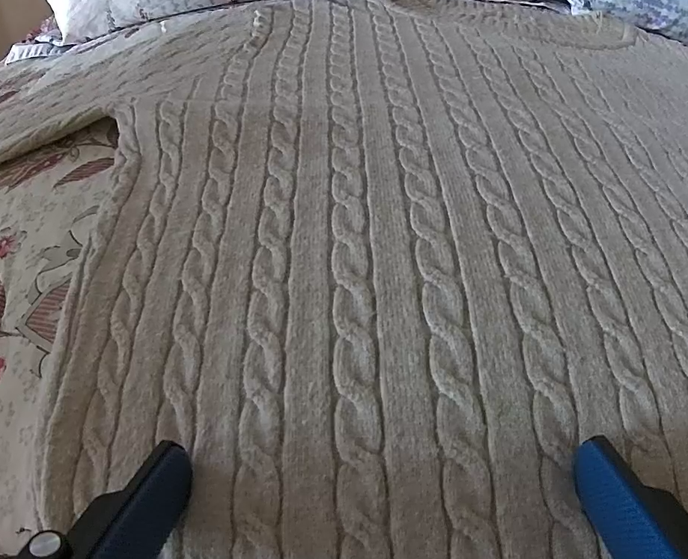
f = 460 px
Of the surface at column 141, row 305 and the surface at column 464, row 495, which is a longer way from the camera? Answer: the surface at column 141, row 305
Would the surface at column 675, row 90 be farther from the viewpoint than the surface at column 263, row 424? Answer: yes
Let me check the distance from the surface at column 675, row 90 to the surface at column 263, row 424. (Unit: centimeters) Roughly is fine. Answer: 33 cm
